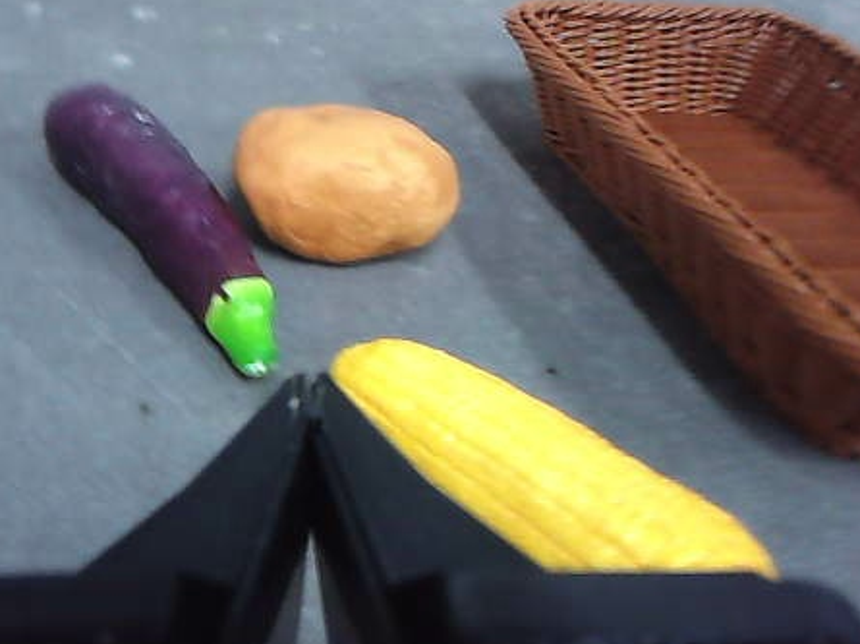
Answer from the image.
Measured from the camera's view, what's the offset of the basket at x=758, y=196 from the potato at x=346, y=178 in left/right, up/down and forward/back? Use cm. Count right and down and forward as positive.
21.3, 0.3, 11.9
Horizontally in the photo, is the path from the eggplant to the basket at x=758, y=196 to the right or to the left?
right
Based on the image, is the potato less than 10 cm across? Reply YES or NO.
YES
